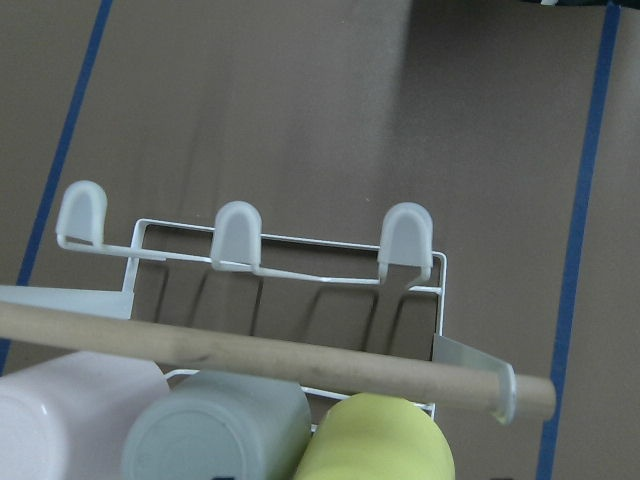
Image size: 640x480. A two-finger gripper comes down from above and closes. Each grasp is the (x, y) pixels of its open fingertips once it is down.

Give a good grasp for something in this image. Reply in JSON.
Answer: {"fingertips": [[353, 249], [449, 251]]}

